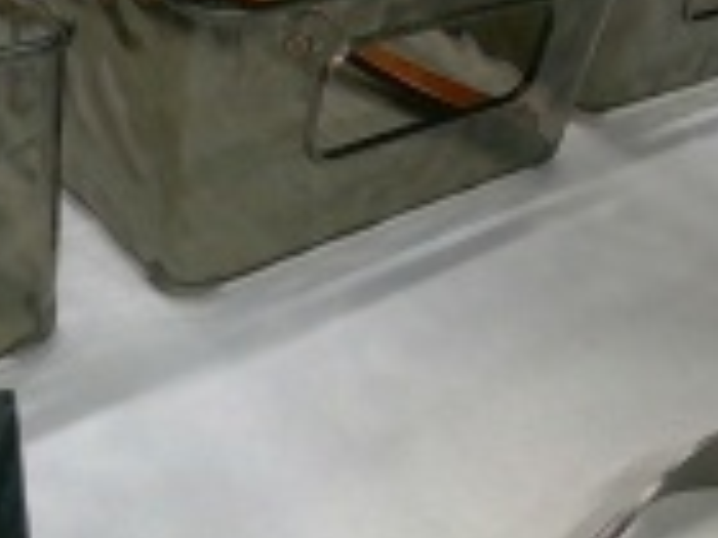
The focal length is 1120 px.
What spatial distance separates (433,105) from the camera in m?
0.36

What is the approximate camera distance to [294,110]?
0.26 meters

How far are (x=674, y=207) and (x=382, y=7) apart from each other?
5.51 inches

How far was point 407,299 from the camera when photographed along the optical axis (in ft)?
0.95

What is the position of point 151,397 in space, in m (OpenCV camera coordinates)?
(-0.046, 0.029, 0.246)

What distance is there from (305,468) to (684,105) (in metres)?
0.24

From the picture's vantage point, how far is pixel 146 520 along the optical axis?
0.717 feet

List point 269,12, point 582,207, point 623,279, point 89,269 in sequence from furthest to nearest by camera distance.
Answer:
point 582,207 > point 623,279 > point 89,269 > point 269,12

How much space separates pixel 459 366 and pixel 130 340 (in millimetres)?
80

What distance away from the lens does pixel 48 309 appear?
0.812 feet

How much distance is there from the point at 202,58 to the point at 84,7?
0.04m

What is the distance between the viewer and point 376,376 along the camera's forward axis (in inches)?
10.44

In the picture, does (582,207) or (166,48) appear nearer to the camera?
(166,48)

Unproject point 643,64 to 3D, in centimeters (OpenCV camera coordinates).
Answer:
(9.6, -6.8, 38.4)

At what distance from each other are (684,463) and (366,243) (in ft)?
0.34

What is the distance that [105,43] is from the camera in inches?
10.02

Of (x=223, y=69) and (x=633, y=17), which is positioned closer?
(x=223, y=69)

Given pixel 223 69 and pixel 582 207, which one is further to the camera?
pixel 582 207

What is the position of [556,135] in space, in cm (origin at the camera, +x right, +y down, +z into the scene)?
(6.1, -4.1, 35.1)

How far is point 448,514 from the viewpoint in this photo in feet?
0.77

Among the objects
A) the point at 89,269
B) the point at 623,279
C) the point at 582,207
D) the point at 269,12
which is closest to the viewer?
the point at 269,12

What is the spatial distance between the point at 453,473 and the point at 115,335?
0.278 feet

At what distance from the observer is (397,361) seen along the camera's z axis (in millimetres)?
271
